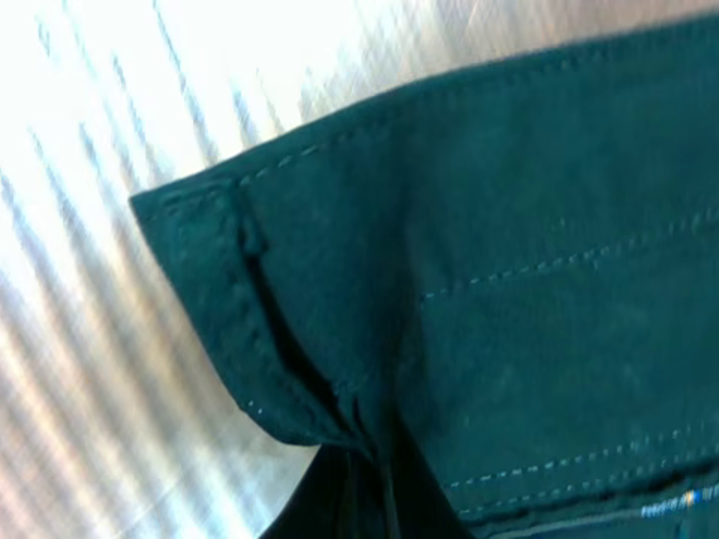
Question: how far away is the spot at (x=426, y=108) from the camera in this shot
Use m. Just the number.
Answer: 0.083

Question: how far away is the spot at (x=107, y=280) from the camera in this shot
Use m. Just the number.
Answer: 0.083

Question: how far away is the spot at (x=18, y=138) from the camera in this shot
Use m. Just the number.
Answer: 0.076

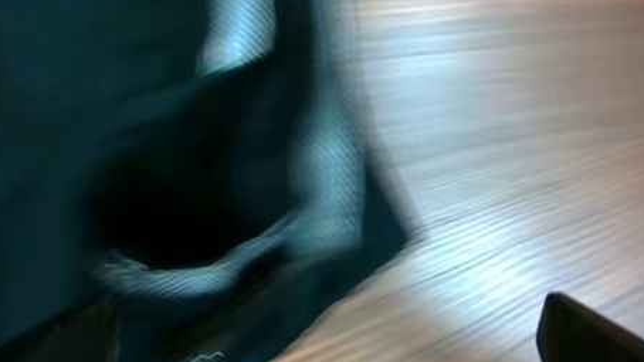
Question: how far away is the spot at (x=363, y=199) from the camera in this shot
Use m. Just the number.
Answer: 0.251

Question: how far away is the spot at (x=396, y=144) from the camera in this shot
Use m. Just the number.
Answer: 0.268

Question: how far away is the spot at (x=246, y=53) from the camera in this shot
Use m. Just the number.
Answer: 0.212

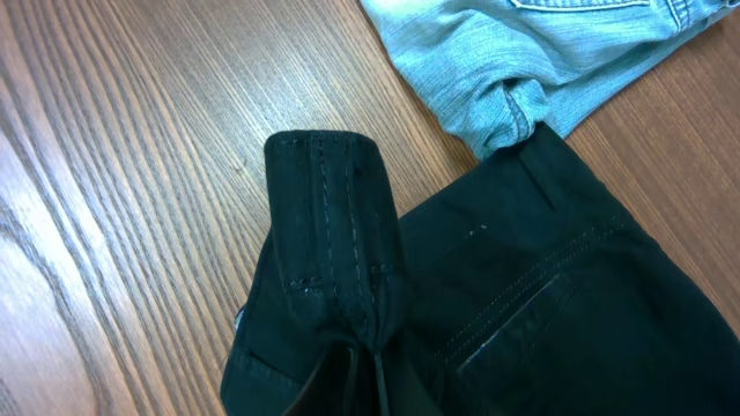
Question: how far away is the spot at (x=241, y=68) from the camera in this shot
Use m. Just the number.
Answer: 0.243

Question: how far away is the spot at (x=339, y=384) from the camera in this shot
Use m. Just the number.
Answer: 0.064

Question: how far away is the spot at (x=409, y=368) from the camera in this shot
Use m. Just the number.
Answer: 0.069

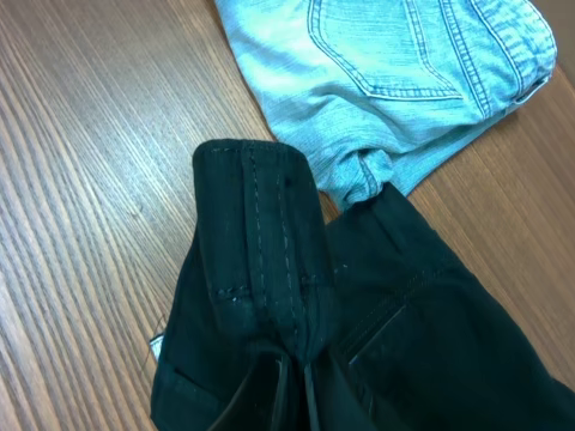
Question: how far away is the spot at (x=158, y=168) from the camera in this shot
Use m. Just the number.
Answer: 0.291

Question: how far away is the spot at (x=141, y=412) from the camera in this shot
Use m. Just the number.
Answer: 0.251

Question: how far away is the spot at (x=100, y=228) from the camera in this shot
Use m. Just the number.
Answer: 0.271

